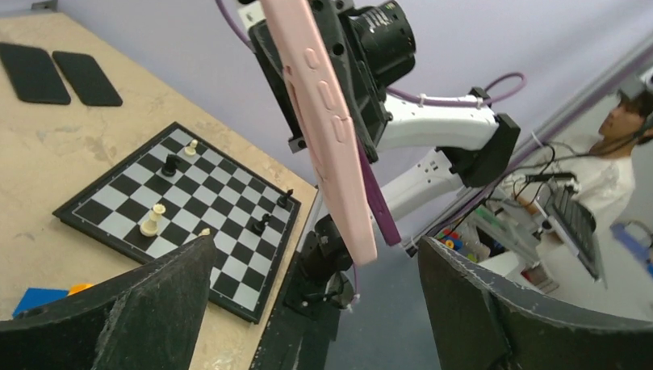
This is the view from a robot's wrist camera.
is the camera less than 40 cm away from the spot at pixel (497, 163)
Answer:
No
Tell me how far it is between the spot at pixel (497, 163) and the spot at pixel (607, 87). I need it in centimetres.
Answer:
36.5 cm
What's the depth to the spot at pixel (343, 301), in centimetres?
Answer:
65.1 cm
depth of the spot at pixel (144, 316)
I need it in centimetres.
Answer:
9.3 cm
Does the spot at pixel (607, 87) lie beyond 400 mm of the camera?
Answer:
Yes
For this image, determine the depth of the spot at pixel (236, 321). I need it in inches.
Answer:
20.7 in
